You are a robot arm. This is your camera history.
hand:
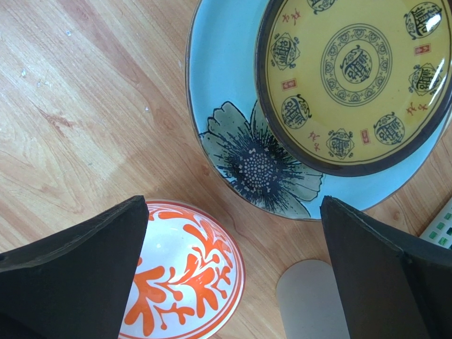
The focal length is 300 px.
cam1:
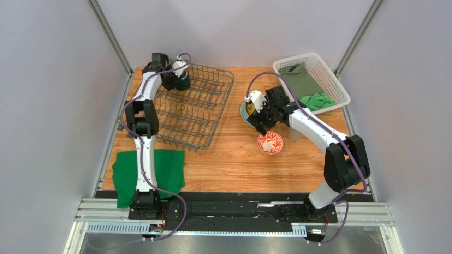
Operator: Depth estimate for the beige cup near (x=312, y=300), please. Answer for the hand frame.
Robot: From where the picture was taken, the beige cup near (x=312, y=300) is about 22.4 cm away.
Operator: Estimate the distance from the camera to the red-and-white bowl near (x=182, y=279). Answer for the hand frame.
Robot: Along the camera's viewing axis, the red-and-white bowl near (x=182, y=279) is 24.5 cm out.
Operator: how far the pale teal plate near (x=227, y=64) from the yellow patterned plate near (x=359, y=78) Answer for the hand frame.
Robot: The segment joining the pale teal plate near (x=227, y=64) and the yellow patterned plate near (x=359, y=78) has a length of 9.5 cm.
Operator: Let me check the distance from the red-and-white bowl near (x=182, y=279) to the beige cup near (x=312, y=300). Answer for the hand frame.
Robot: Taking depth into account, the red-and-white bowl near (x=182, y=279) and the beige cup near (x=312, y=300) are 10.2 cm apart.
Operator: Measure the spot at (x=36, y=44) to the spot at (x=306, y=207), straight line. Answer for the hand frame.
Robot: The distance from the spot at (x=36, y=44) to the spot at (x=306, y=207) is 21.6 cm.
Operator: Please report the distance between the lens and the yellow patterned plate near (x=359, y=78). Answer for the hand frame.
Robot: From the lens, the yellow patterned plate near (x=359, y=78) is about 21.0 cm away.
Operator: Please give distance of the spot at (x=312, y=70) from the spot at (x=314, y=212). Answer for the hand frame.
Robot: From the spot at (x=312, y=70) to the spot at (x=314, y=212) it is 10.1 cm.
